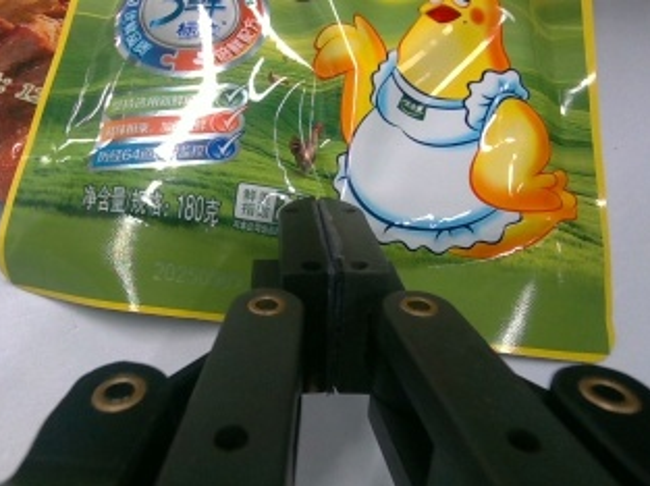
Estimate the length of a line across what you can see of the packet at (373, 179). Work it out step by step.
Real size ≈ 14.7 cm
Opposite edges: (17, 179), (601, 179)
Size in the image = 601 - 17 = 584 px
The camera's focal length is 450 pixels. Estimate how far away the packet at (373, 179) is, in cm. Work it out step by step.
Distance from the camera = focal length × real size / size in the image = 450 × 14.7 / 584 = 11.3 cm
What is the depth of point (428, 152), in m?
0.110
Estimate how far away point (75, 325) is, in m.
0.109
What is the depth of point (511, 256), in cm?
10.7
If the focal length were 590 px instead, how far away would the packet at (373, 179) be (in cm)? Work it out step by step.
Distance from the camera = focal length × real size / size in the image = 590 × 14.7 / 584 = 14.9 cm
